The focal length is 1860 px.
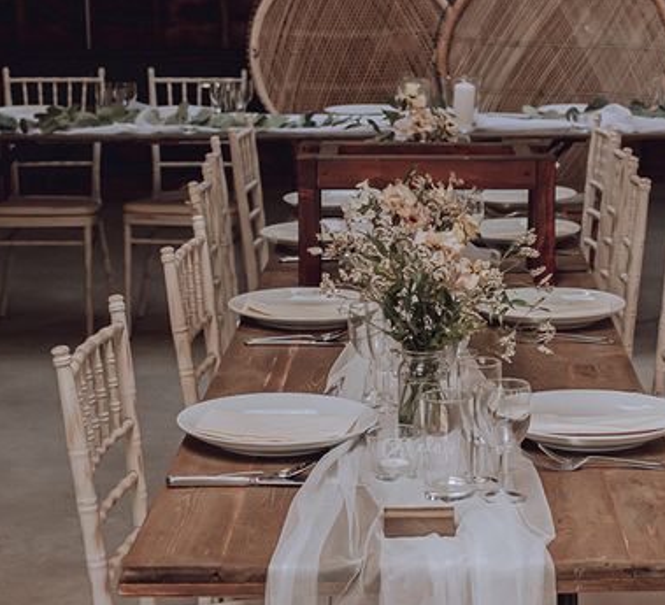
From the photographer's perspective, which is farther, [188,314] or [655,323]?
[655,323]

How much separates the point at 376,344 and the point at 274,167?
9.30m

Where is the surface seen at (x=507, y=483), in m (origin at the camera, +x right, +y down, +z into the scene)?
(0.26, 0.27, 2.71)

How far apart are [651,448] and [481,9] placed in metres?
4.76

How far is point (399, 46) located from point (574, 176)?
36.5 inches

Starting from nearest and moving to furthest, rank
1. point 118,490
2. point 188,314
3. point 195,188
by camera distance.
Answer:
point 118,490 → point 188,314 → point 195,188

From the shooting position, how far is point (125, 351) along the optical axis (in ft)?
10.3

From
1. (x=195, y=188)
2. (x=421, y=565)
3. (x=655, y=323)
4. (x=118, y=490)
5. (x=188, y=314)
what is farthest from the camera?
(x=655, y=323)

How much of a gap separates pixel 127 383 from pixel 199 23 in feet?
29.7

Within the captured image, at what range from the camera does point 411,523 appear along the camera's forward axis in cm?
263

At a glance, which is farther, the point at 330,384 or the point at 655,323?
the point at 655,323

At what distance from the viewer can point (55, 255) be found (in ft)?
31.0

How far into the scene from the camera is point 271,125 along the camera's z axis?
713cm

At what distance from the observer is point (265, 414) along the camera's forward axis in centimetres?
314

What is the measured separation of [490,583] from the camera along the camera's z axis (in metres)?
2.50

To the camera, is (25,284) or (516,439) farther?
(25,284)

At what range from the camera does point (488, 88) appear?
7.70 m

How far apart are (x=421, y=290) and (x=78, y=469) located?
0.59 m

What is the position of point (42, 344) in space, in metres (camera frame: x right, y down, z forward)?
(-1.13, 0.17, 7.39)

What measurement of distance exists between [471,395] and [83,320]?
521 cm

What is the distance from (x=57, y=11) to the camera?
12.0 m

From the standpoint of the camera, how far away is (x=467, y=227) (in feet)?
9.82

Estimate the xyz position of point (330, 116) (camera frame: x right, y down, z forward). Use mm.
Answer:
(-6, -716, 7183)
